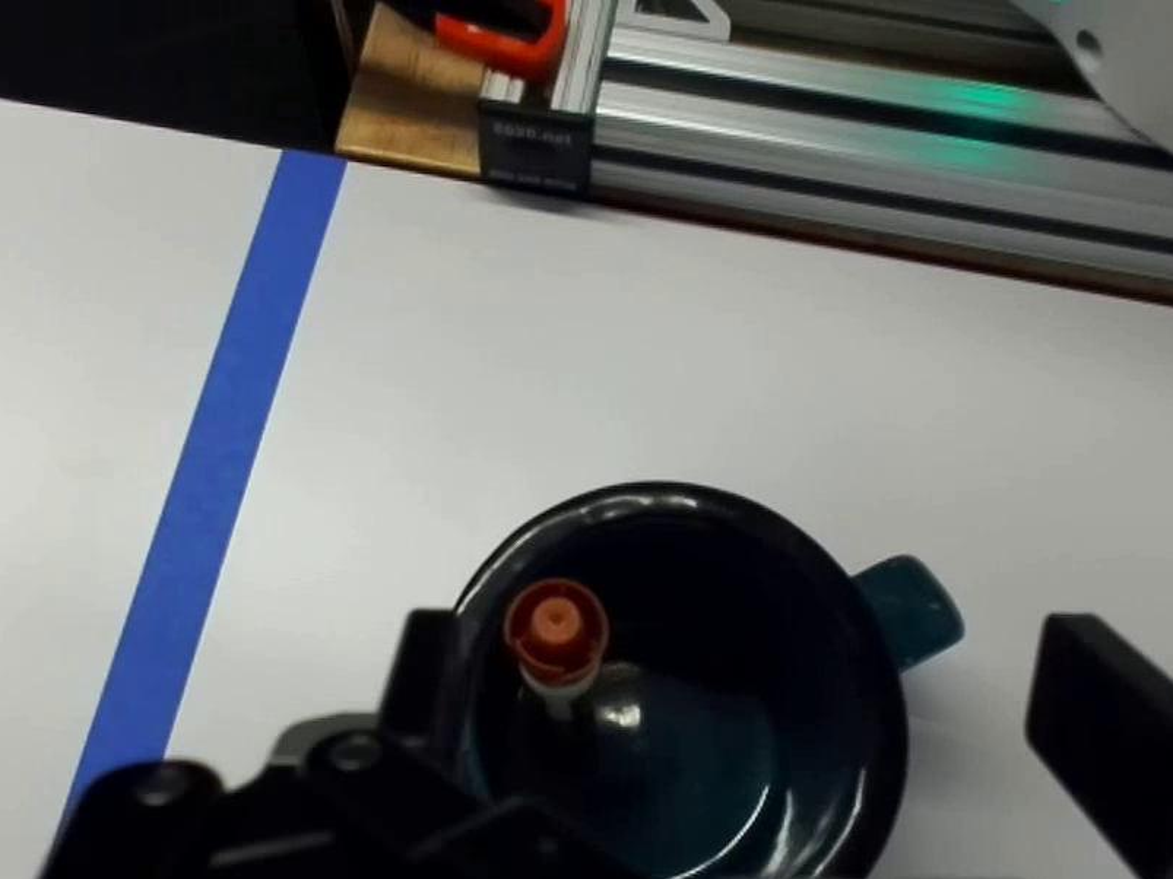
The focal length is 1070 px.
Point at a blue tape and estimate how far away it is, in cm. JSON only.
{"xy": [161, 632], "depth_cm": 32.7}
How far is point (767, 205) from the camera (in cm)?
36.2
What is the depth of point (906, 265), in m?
0.366
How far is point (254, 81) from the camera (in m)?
0.393
